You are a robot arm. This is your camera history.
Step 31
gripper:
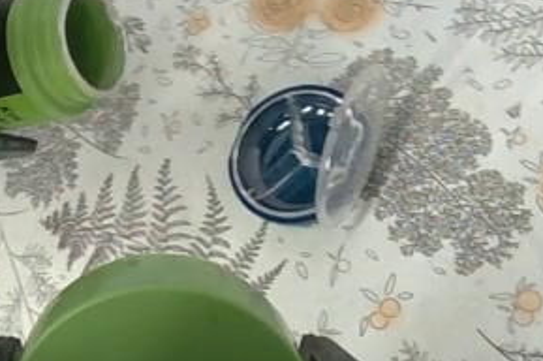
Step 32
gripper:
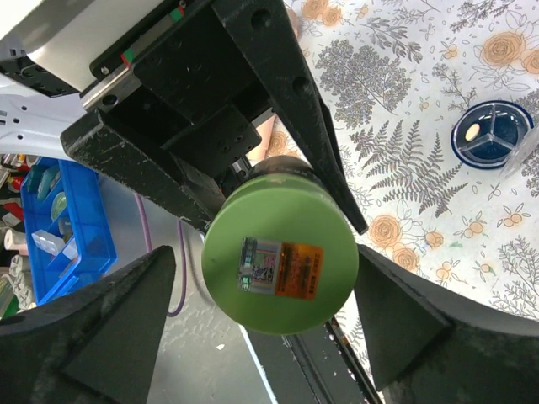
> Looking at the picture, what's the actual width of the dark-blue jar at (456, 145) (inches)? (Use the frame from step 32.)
2.4 inches.
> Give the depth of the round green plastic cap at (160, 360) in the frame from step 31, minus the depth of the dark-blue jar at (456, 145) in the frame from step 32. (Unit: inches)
-10.9 inches.
